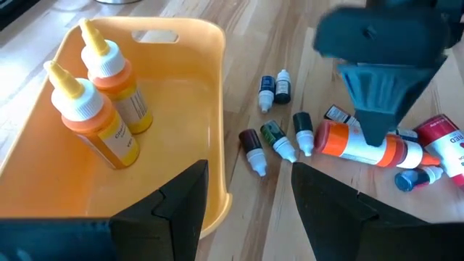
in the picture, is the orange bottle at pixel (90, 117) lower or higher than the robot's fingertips higher
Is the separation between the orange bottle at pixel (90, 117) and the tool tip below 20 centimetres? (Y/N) Y
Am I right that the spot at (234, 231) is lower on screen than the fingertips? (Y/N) Y
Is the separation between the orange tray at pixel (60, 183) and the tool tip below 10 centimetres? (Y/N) N
